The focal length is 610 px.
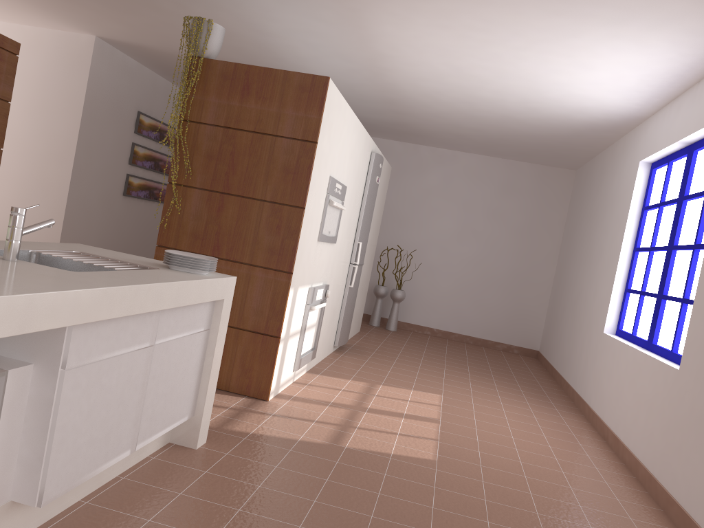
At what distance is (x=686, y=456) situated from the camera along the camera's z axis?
9.96ft

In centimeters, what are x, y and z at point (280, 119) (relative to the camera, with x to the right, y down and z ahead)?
(-44, -87, 370)

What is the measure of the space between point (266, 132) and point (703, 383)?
274 centimetres

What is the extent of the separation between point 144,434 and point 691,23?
10.7ft

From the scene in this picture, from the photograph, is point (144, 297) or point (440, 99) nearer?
point (144, 297)

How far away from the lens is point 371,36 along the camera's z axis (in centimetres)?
428

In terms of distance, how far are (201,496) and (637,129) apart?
4.68 metres

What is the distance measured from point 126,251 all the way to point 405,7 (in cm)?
471

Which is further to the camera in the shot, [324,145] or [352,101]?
[352,101]

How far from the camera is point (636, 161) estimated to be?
5079 mm

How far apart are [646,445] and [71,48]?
19.1 feet

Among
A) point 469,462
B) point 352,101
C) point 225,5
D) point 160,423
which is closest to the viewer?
point 160,423

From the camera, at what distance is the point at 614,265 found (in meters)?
5.12

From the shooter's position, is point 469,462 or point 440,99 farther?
point 440,99

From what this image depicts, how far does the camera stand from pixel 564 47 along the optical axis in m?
3.81

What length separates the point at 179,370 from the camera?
8.22ft

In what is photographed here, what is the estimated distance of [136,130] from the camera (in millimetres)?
6739

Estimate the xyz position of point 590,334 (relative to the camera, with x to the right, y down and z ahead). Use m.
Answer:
(2.13, 0.63, 5.44)

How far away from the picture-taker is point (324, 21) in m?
4.17

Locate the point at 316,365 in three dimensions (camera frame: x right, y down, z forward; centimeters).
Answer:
(-29, 83, 500)

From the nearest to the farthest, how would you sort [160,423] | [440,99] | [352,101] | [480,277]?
[160,423] → [440,99] → [352,101] → [480,277]

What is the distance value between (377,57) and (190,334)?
303cm

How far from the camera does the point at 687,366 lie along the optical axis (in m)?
3.24
